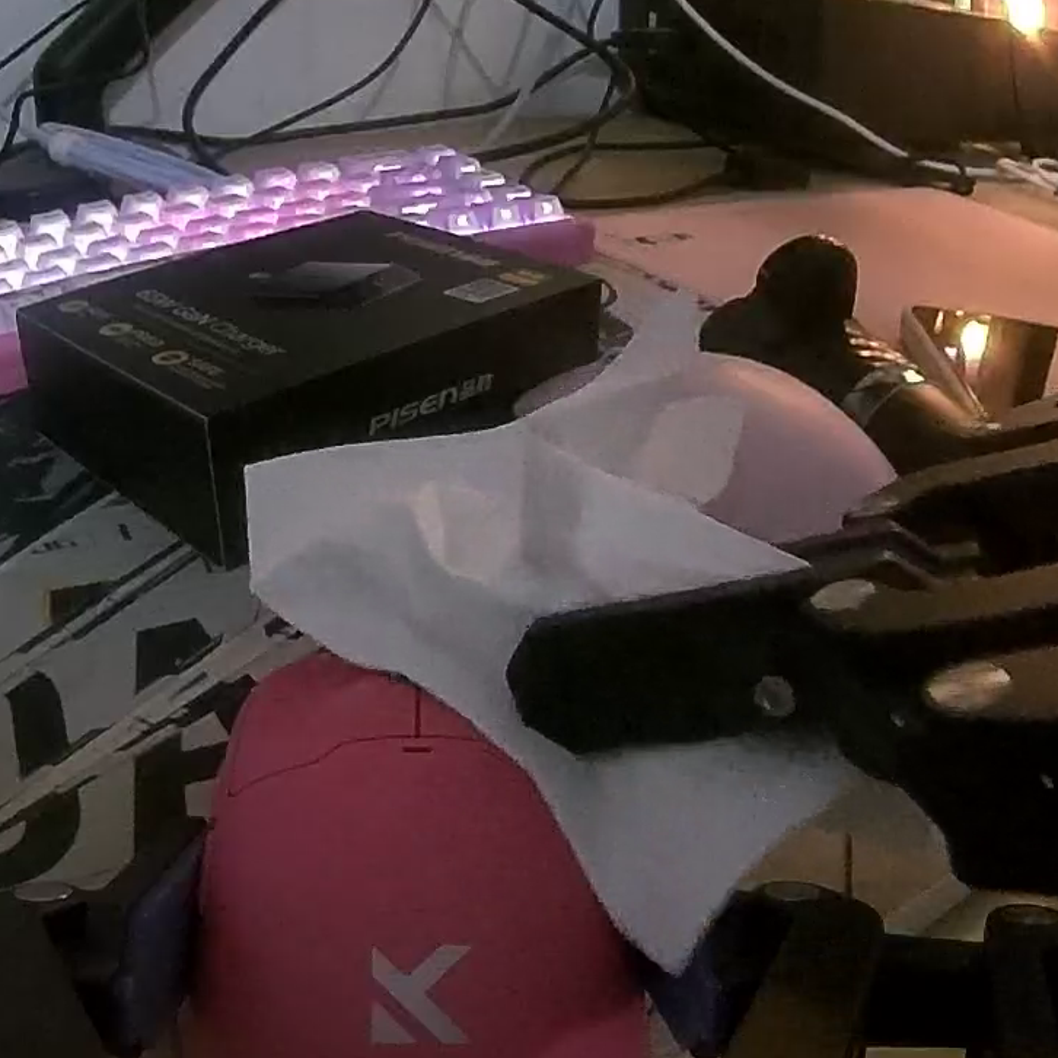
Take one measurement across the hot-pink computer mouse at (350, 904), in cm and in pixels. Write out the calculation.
Physical span ≈ 5.0 cm
Edges: (200, 896), (606, 920)
Span in pixels = √((606 − 200)² + (920 − 896)²) = 407 px
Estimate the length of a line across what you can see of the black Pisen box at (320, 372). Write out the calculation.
Physical span ≈ 15.0 cm
Edges: (72, 454), (598, 281)
Span in pixels = √((598 − 72)² + (454 − 281)²) = 554 px
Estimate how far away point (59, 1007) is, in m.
0.086
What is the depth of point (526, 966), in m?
0.117
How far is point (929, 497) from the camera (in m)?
0.127
